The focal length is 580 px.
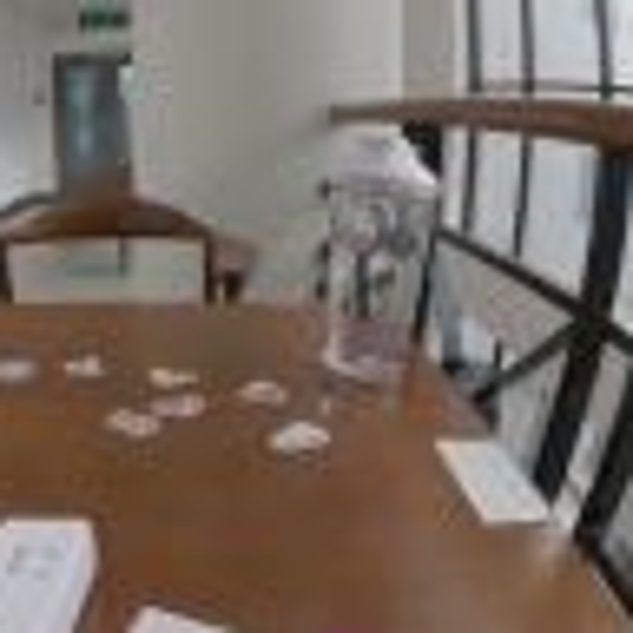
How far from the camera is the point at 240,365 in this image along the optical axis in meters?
0.510

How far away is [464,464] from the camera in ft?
1.294

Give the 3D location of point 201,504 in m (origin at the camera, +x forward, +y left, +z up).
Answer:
(0.314, 0.064, -0.107)

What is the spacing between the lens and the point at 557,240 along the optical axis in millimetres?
5176

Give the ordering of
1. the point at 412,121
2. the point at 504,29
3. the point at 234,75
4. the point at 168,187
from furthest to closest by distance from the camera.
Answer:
the point at 504,29 → the point at 168,187 → the point at 234,75 → the point at 412,121

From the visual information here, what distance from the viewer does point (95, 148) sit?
6909 millimetres

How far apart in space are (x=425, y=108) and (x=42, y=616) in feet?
2.997

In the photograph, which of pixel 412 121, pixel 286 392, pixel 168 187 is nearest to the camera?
pixel 286 392

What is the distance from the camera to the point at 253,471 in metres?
0.353

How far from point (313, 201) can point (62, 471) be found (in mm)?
1285

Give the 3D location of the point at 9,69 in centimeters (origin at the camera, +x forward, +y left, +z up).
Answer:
(564.6, 331.4, 309.0)

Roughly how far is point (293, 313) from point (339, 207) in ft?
0.766

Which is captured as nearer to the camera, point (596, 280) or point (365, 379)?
point (365, 379)

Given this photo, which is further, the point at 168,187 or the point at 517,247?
the point at 517,247

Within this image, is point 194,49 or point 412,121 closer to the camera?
point 412,121

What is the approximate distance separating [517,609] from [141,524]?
0.692 ft

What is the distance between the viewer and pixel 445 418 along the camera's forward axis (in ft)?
1.502

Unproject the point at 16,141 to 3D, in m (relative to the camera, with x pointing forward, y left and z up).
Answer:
(6.056, 3.413, 2.254)

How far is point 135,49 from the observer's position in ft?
4.926

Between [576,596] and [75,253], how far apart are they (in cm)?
501.8

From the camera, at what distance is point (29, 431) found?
364mm

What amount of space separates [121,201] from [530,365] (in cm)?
85.9

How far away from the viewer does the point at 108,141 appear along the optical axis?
690.8cm
